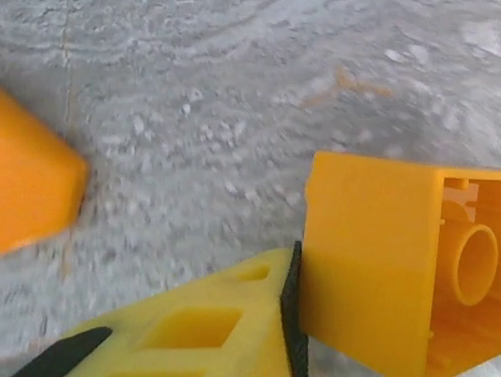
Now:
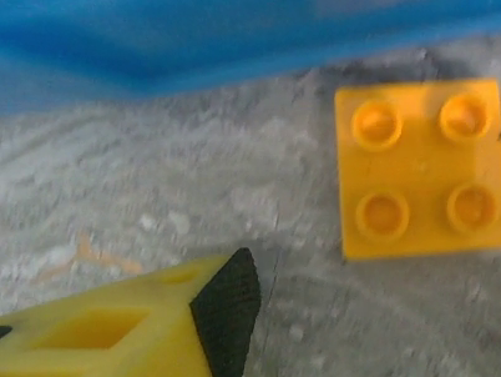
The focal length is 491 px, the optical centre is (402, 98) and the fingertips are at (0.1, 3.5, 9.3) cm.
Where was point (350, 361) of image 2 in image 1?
out of view
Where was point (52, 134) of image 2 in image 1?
out of view
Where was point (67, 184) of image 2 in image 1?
[318, 25]
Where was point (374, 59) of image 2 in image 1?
out of view
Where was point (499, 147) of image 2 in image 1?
out of view
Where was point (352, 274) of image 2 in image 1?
out of view
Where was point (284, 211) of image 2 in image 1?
out of view
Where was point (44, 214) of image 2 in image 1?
[301, 51]
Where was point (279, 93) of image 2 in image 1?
out of view
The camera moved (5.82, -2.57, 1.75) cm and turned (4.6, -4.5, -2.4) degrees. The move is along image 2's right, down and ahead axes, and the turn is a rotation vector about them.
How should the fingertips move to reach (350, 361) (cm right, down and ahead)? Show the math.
Same point in image 1: out of view, so can't triangulate
Depth by eye ≈ 9.4 cm
Right of the camera = (x - centre x) · depth / focal length = (350 - 402) · 9.4 / 491 = -1.0 cm
Down from the camera = (y - centre y) · depth / focal length = (361 - 98) · 9.4 / 491 = 5.0 cm
Offset = (right, down, depth) - fingertips = (-1.0, 5.0, 9.4) - (0.1, 3.5, 9.3) = (-1.1, 1.5, 0.1) cm
Would the fingertips close on that exact spot? maybe
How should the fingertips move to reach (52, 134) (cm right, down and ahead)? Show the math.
Same point in image 1: out of view, so can't triangulate
Depth by eye ≈ 10.0 cm
Right of the camera = (x - centre x) · depth / focal length = (52 - 402) · 10.0 / 491 = -7.1 cm
Down from the camera = (y - centre y) · depth / focal length = (134 - 98) · 10.0 / 491 = 0.7 cm
Offset = (right, down, depth) - fingertips = (-7.1, 0.7, 10.0) - (0.1, 3.5, 9.3) = (-7.2, -2.8, 0.7) cm
Would the fingertips close on that exact spot? no
